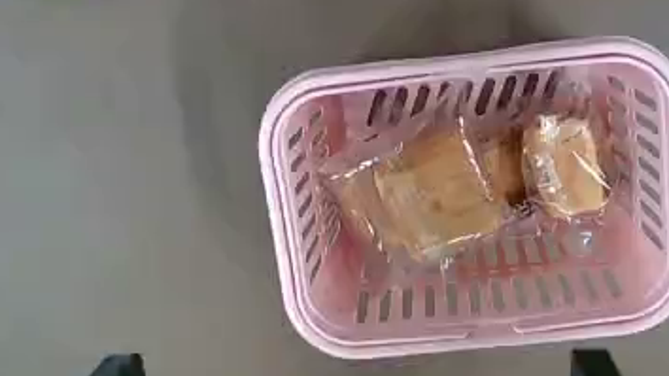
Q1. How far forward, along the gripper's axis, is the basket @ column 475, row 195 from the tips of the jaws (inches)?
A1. 13.3in.

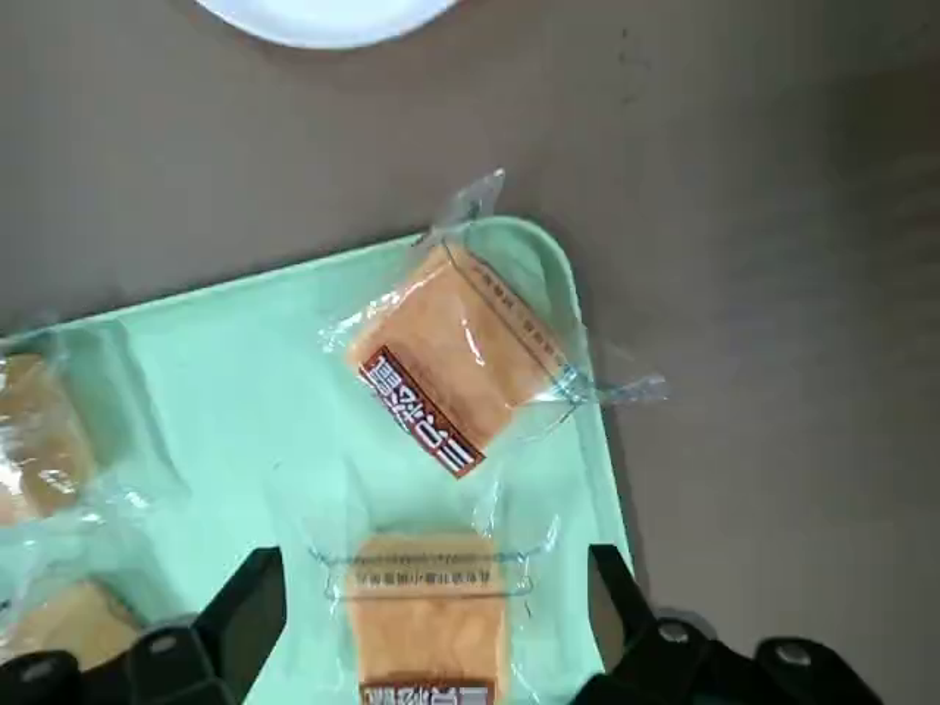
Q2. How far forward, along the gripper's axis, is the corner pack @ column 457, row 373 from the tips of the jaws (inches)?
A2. 3.2in.

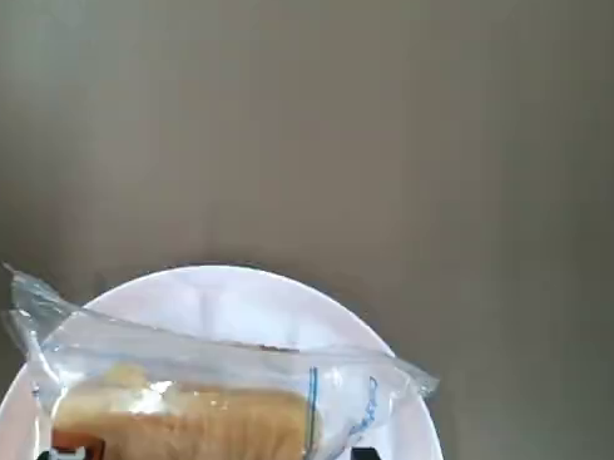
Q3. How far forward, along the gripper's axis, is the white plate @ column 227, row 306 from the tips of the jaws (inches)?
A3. 2.3in.

